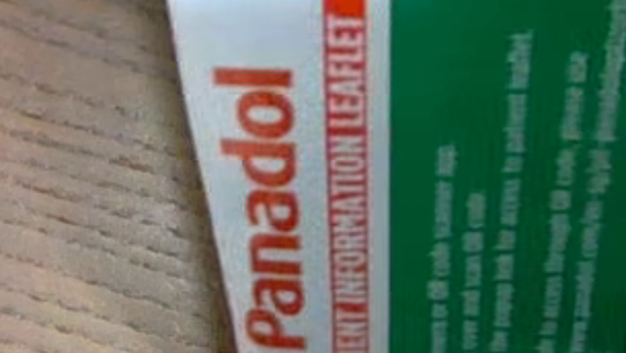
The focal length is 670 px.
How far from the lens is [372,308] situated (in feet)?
0.22

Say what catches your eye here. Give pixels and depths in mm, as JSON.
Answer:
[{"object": "box", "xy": [563, 222], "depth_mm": 60}]

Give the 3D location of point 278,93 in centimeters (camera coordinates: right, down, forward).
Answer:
(-0.3, -0.7, 6.1)

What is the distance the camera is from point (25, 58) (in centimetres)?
8.5

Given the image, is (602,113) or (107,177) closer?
(602,113)

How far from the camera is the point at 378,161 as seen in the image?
2.42 inches

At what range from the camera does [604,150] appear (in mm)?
57

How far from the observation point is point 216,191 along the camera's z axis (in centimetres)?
6.7

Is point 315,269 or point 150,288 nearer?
point 315,269

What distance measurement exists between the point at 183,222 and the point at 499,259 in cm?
4.3

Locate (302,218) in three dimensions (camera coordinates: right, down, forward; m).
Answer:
(-0.001, 0.004, 0.066)

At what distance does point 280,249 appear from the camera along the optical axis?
68 mm

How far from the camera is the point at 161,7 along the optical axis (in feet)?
0.26

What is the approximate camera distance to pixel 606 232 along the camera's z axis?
5.9cm

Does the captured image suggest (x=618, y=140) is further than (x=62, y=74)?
No

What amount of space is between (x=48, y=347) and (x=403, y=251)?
0.201 feet
